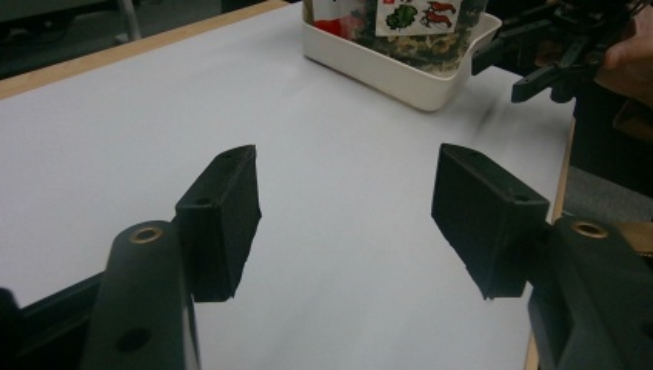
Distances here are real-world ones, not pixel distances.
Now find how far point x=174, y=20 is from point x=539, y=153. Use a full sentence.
Taking depth into account, point x=539, y=153 and point x=174, y=20 are 2.249 m apart.
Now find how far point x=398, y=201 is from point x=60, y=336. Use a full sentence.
Taking depth into account, point x=60, y=336 and point x=398, y=201 are 0.270 m apart.
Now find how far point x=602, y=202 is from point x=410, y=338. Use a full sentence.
Taking depth into account, point x=410, y=338 and point x=602, y=202 are 1.588 m apart.
